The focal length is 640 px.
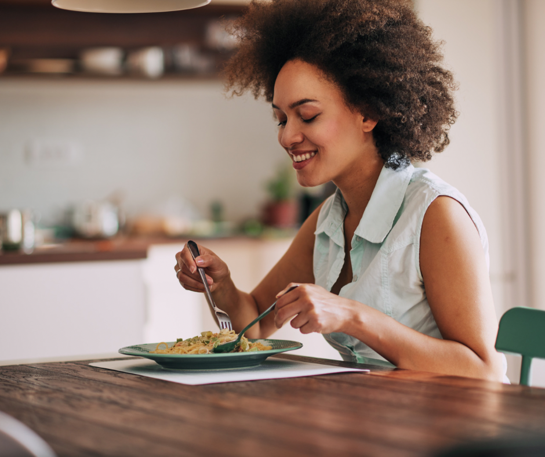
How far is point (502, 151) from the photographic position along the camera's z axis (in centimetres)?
309

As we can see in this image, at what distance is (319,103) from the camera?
4.77ft

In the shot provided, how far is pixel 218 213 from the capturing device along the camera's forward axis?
4281 mm

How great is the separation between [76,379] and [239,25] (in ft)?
3.77

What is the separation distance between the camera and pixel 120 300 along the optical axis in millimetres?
2887

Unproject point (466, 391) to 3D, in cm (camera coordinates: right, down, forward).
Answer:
(27, 22, 88)

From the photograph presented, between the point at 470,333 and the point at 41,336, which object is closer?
the point at 470,333

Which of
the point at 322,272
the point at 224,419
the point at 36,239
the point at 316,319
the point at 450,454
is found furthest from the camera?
the point at 36,239

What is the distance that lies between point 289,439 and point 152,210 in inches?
143

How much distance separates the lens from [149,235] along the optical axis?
3.95 meters

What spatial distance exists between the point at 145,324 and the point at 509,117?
1992mm

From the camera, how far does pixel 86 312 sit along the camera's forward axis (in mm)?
2834

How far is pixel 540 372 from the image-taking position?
2977 millimetres

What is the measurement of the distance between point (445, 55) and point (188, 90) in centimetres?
195

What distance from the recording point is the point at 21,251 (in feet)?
9.91

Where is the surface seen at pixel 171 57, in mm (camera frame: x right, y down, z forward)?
(-644, -1097, 4102)

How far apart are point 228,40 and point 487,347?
3216 millimetres

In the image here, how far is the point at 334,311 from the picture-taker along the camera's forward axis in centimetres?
113

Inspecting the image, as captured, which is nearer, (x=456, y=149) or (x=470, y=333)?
(x=470, y=333)

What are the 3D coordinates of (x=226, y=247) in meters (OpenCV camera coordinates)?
(-0.26, 0.11, 3.64)

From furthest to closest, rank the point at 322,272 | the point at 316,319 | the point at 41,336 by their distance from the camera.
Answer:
the point at 41,336, the point at 322,272, the point at 316,319

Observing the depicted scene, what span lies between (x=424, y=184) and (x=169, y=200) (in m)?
3.03

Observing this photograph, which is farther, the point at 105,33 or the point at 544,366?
the point at 105,33
